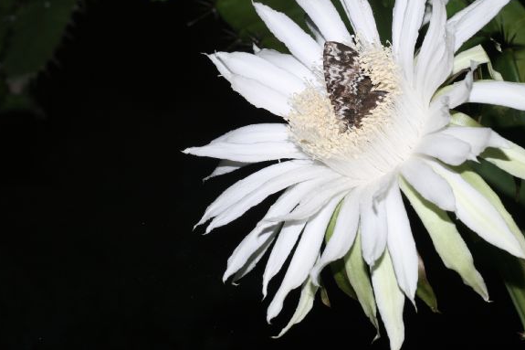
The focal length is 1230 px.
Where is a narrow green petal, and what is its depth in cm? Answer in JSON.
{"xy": [446, 240], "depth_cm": 35.3}
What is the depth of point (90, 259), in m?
0.549
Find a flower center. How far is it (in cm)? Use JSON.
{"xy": [358, 113], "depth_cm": 38.6}
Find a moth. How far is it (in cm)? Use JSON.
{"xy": [349, 85], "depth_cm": 38.1}
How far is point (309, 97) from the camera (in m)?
0.396
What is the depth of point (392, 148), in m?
0.382
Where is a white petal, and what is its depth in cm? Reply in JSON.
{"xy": [409, 4], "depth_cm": 38.0}
